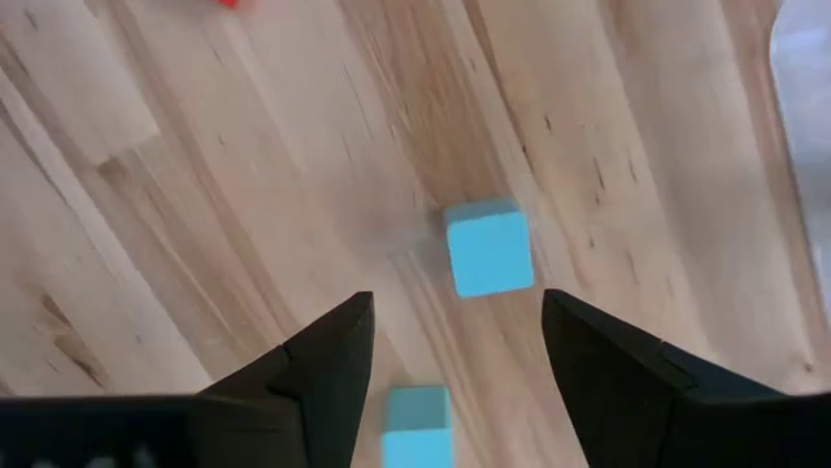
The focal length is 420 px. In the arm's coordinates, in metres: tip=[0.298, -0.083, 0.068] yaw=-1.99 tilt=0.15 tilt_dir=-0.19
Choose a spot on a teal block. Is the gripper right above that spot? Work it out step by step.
Teal block: pixel (486, 225)
Where the gripper would land: (457, 259)
Offset right in the picture ~ 0.010 m
Offset up in the picture ~ 0.013 m
Picture right, in the arm's axes = (cos(yaw), sin(yaw)) = (cos(-1.99), sin(-1.99)) = (-0.407, -0.913)
Picture up, in the arm's axes = (-sin(yaw), cos(yaw)) = (0.913, -0.407)
Move = offset right * picture right + offset up * picture up = 0.010 * (-0.407, -0.913) + 0.013 * (0.913, -0.407) = (0.008, -0.014) m
Target = tip + move = (0.298, -0.083) + (0.008, -0.014) = (0.306, -0.097) m
Length of the move = sqrt(0.008**2 + (-0.014)**2) = 0.016 m
Lined up (within 0.02 m)? 0.016 < 0.02, so yes
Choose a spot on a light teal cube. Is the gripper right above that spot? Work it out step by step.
Light teal cube: pixel (417, 443)
Where the gripper would land: (457, 259)
Offset right in the picture ~ -0.015 m
Offset up in the picture ~ -0.082 m
Picture right, in the arm's axes = (cos(yaw), sin(yaw)) = (cos(-1.99), sin(-1.99)) = (-0.407, -0.913)
Picture up, in the arm's axes = (-sin(yaw), cos(yaw)) = (0.913, -0.407)
Move = offset right * picture right + offset up * picture up = -0.015 * (-0.407, -0.913) + (-0.082) * (0.913, -0.407) = (-0.069, 0.047) m
Target = tip + move = (0.298, -0.083) + (-0.069, 0.047) = (0.229, -0.036) m
Length of the move = sqrt((-0.069)**2 + 0.047**2) = 0.083 m
Lined up (within 0.02 m)? 0.083 >= 0.02, so no
